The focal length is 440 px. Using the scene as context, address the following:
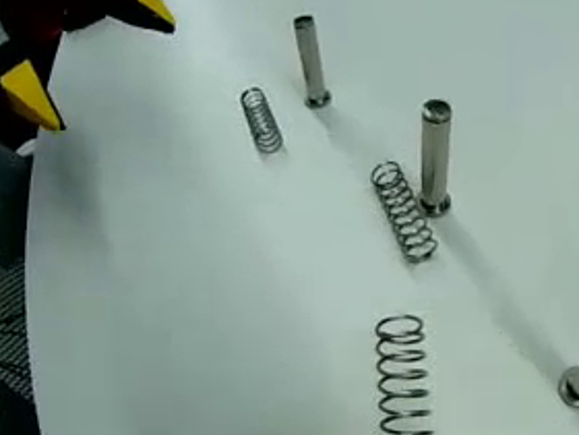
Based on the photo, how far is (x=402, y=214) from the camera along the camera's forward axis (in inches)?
7.86

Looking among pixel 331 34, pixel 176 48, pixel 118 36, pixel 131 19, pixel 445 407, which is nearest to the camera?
pixel 445 407

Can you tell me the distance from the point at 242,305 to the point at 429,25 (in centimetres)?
26.0

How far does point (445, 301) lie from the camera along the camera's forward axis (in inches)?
6.64

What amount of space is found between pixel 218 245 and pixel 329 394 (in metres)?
0.094

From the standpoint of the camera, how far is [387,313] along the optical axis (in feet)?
0.565

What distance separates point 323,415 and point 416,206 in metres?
0.106

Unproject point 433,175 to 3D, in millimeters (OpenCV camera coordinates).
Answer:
(61, -19, 179)

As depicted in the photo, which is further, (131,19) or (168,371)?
(131,19)

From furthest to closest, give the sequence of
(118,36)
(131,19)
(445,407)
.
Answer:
(118,36), (131,19), (445,407)

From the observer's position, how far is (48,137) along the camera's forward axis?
0.345 metres

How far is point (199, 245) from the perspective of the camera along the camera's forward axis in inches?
8.66

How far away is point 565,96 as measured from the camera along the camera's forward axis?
0.759 feet

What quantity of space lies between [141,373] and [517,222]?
0.616 ft

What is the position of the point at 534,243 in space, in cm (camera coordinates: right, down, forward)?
(10.9, 1.1, 17.4)

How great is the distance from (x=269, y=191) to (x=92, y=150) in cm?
16.6

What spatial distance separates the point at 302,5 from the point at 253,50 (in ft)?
0.287

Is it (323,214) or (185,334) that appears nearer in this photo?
(185,334)

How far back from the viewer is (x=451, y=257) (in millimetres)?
180

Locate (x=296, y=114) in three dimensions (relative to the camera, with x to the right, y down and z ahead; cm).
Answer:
(0.3, -6.3, 26.8)

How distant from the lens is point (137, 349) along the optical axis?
0.628 feet

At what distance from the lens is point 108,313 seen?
0.208 meters

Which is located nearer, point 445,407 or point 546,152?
point 445,407
